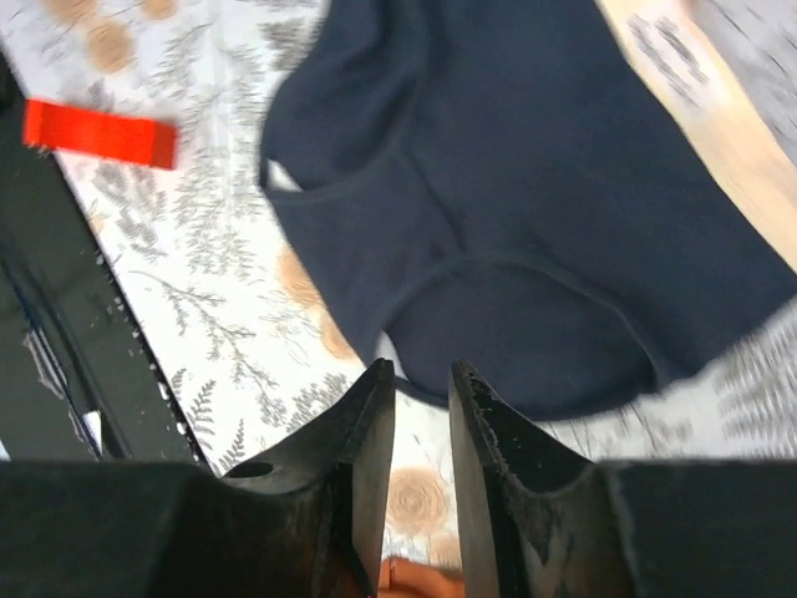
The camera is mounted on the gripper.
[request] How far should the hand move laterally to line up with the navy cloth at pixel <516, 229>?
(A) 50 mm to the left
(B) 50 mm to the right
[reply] B
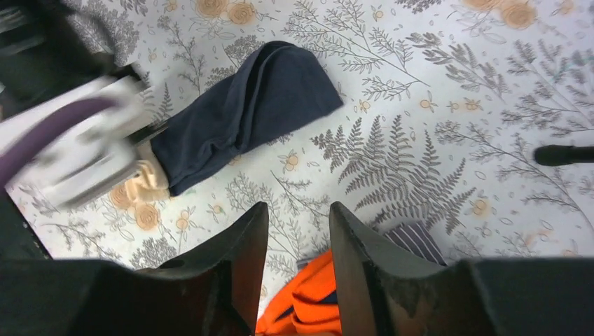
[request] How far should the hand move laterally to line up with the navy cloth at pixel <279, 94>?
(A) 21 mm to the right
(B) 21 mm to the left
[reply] B
